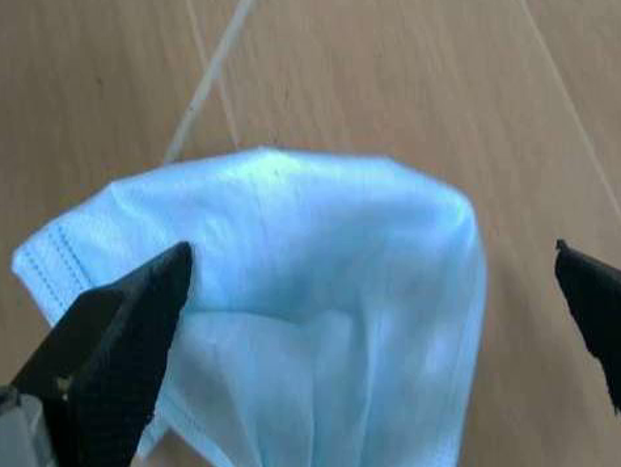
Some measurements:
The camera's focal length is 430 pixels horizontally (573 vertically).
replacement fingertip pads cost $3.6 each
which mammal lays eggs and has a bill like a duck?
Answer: The platypus
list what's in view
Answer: A light blue face mask, two black gripper fingers and a brown wood-look surface.
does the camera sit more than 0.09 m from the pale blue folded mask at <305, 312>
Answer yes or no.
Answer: yes
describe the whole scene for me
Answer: A light blue disposable face mask lies folded and rumpled on a brown wood-look surface with pale seam lines. Dark gripper fingers come in from the left and right edges, with the mask mostly between them. The picture is a bit blurry.
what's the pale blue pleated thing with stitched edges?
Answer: It's a disposable face mask.
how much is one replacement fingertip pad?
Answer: $3.6
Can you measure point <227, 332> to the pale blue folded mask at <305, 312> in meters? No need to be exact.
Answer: 0.03 m
